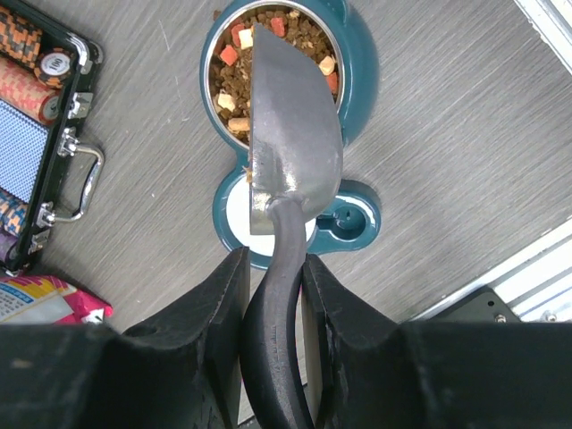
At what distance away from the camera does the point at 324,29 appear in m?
0.279

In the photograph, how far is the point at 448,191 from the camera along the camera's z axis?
372 mm

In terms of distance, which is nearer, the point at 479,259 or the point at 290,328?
the point at 290,328

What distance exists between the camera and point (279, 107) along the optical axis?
151 millimetres

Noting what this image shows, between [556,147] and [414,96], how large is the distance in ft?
0.436

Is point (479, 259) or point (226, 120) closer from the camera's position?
point (226, 120)

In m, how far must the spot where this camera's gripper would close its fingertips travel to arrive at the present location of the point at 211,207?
0.287

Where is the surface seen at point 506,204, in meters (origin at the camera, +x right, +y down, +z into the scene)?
(0.208, -0.010, 0.366)

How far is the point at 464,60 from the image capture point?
1.101 ft

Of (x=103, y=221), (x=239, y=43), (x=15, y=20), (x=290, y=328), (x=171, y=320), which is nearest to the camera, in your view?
(x=171, y=320)

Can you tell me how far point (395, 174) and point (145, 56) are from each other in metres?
0.275

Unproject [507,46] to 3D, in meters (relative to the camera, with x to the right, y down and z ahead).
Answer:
(0.187, -0.142, 0.327)

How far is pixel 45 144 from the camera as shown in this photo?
15.94 inches

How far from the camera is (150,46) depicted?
381mm

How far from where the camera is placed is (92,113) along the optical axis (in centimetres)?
41.6

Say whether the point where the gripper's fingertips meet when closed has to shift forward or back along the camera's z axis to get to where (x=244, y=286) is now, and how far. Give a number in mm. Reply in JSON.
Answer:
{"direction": "back", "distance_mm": 18}

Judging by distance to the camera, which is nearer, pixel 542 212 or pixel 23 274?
pixel 542 212

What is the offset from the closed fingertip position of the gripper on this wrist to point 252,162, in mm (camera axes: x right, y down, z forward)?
(-8, -37, -1)

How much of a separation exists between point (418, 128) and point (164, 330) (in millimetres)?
336

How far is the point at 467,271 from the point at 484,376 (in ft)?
1.320

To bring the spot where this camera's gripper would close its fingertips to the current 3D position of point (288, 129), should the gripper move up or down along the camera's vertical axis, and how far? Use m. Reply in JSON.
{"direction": "up", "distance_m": 0.051}

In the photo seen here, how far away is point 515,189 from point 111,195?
1.390 feet

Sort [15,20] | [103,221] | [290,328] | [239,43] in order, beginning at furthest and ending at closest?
[103,221], [15,20], [239,43], [290,328]

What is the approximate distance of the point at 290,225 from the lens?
0.142 m

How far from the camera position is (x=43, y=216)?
0.428 m

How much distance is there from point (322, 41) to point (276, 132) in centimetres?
17.9

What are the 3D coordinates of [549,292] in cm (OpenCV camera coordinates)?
(26.2, 7.8, 38.5)
